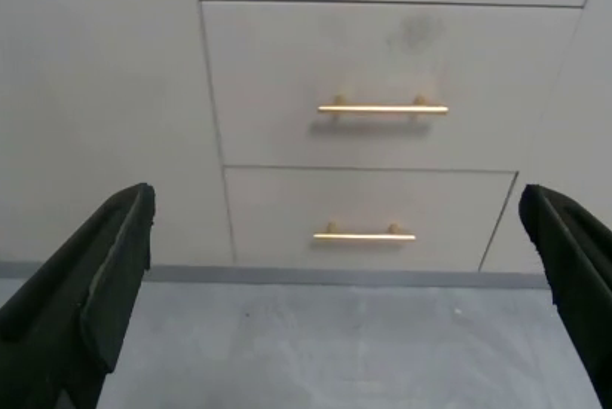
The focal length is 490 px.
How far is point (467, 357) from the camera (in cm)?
80.0
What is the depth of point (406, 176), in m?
0.683
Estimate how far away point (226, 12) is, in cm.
52.3
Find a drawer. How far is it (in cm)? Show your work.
Location: (441, 207)
Edge pixels: (233, 217), (496, 222)
Span in the image = sqrt((496 - 233)**2 + (222 - 217)**2) = 263 px
True span ~ 40.4 cm
Distance = focal length * true span / span in the image = 490 * 40.4 / 263 = 75.3 cm
